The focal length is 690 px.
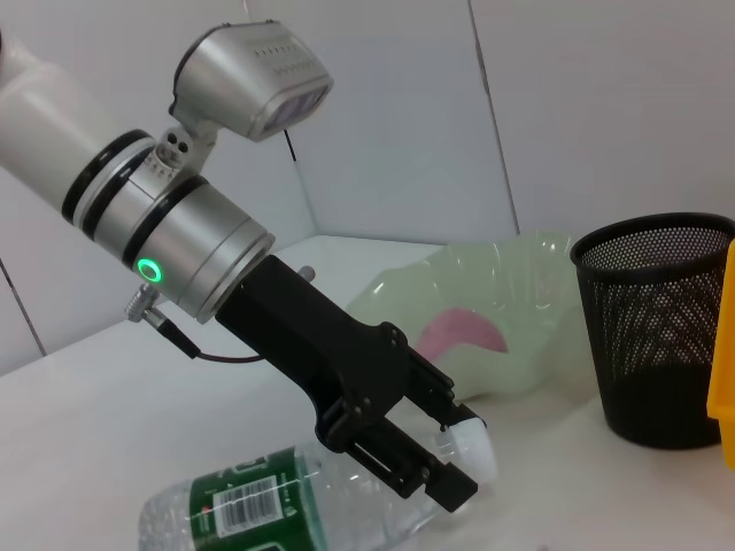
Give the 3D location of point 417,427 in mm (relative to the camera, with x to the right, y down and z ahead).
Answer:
(28, 99, 457)

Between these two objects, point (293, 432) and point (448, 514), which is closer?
point (448, 514)

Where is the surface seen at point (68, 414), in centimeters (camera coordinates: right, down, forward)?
(-28.3, 12.7, 64.8)

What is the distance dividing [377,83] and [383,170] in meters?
0.109

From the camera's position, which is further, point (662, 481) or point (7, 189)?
point (7, 189)

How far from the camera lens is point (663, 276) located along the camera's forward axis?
0.331 metres

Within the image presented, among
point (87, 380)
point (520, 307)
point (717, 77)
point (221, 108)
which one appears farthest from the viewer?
point (87, 380)

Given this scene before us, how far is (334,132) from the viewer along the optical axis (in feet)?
2.960

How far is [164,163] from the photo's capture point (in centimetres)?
30.7

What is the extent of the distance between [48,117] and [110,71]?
24.68 inches

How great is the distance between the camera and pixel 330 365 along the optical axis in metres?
0.310

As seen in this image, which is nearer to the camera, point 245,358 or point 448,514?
point 448,514

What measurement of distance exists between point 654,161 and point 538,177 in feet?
0.404

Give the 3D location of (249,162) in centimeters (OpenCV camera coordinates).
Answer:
(-17.6, -16.1, 97.8)

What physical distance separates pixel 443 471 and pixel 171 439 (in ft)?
0.966

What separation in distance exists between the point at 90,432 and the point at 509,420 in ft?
1.207

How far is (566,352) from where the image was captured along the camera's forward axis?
44.5 centimetres

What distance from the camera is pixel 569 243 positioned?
1.888 ft

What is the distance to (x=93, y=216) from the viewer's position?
304 mm

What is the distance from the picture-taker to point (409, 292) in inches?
22.65

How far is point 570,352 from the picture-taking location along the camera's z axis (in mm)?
447

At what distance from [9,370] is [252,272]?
0.689 m

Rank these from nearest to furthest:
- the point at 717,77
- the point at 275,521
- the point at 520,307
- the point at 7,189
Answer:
the point at 275,521
the point at 717,77
the point at 520,307
the point at 7,189
